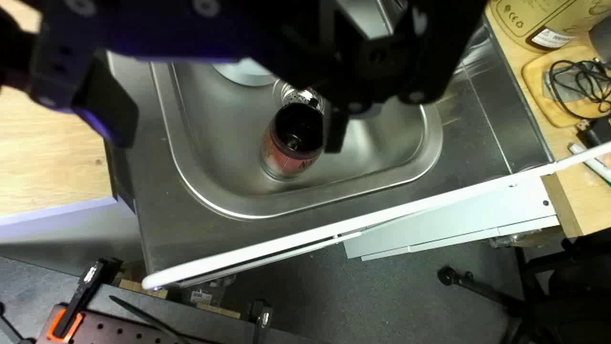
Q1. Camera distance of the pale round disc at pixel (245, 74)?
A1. 605 millimeters

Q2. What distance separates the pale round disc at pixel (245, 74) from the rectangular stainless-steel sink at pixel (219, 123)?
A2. 98 millimeters

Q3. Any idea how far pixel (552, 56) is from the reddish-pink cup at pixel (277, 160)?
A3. 560 millimeters

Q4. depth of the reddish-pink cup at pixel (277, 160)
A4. 548 millimeters

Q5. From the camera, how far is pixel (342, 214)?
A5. 449 millimeters

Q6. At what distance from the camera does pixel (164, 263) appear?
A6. 363 millimeters

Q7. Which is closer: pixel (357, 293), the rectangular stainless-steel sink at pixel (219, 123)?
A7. the rectangular stainless-steel sink at pixel (219, 123)

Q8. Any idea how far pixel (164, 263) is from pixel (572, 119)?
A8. 707 millimeters

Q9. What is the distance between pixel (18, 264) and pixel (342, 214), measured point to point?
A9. 420 millimeters

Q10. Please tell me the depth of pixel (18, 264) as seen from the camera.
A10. 449 millimeters

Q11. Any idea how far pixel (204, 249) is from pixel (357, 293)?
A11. 1102 millimeters

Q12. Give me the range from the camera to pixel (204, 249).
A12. 381 millimeters

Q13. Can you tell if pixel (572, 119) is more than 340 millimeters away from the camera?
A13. yep

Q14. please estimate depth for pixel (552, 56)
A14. 662 millimeters

